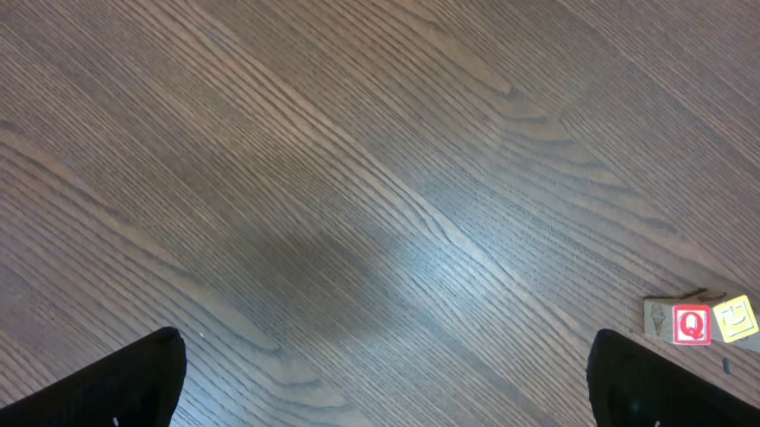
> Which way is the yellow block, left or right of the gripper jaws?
right
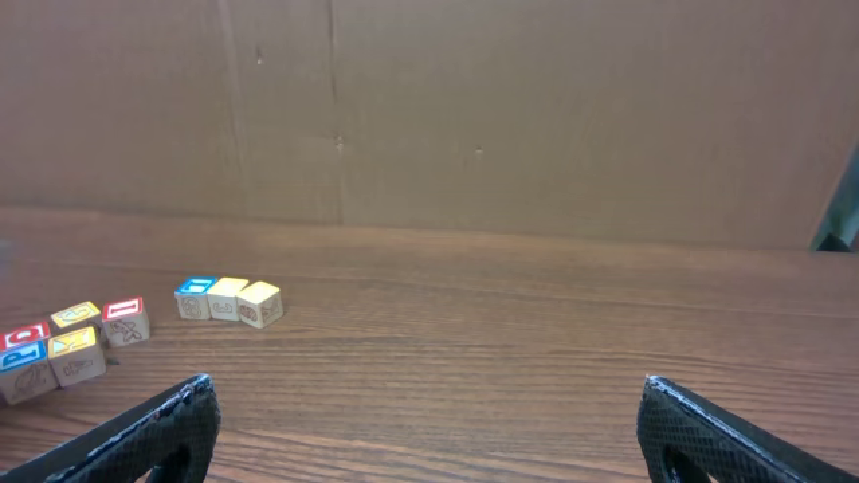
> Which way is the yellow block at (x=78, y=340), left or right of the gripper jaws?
left
